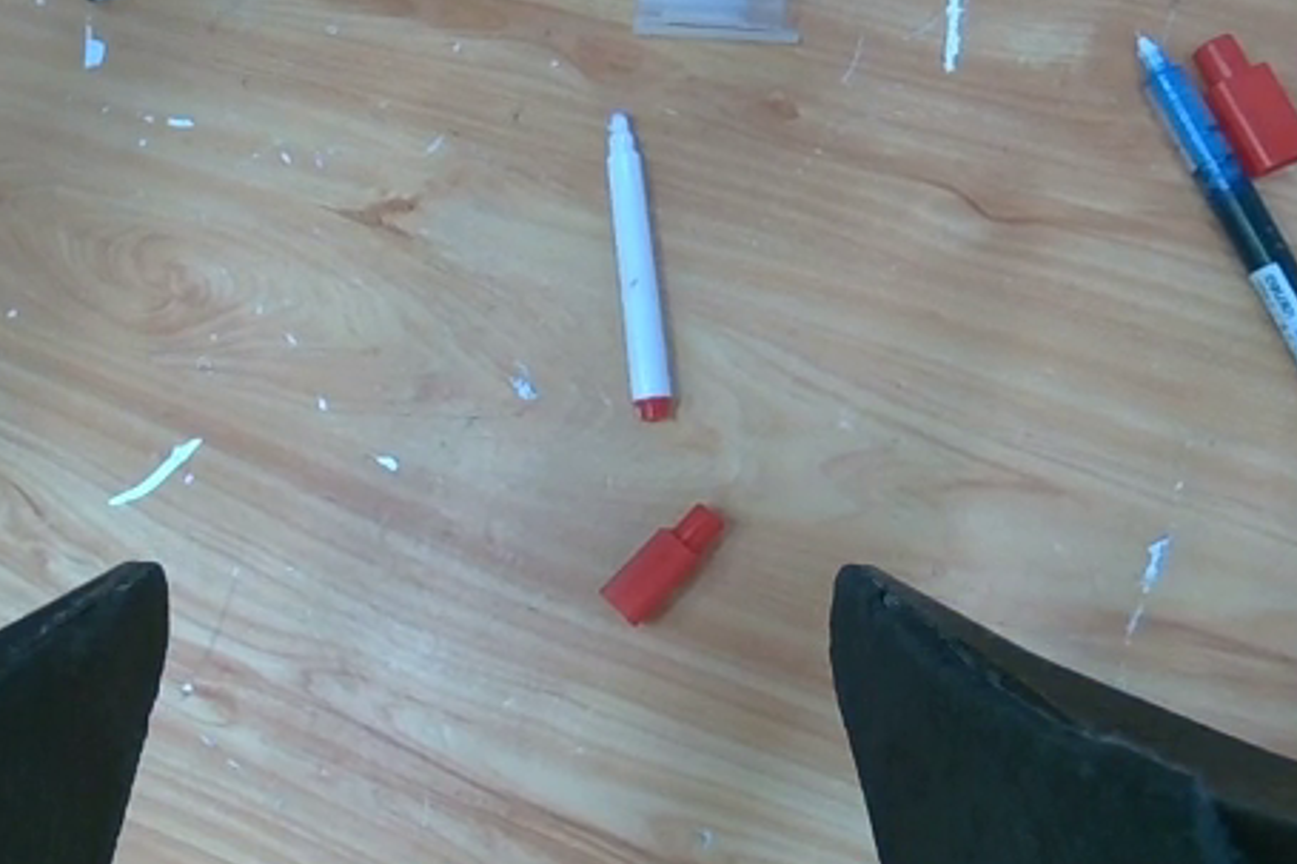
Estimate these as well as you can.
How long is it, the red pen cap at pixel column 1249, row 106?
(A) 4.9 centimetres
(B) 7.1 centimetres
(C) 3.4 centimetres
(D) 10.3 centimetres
C

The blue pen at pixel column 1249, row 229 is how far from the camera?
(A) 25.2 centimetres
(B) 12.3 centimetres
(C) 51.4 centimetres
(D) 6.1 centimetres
A

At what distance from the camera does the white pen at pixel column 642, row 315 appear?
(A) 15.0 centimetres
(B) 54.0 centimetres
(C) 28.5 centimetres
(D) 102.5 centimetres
C

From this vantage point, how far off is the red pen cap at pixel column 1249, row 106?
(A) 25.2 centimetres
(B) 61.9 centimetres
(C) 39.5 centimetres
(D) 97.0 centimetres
A

